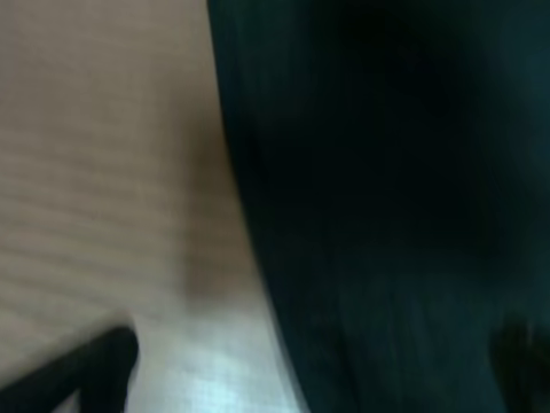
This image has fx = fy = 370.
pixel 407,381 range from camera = 15.0 cm
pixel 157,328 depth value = 15.8 cm
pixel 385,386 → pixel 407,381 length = 0.9 cm
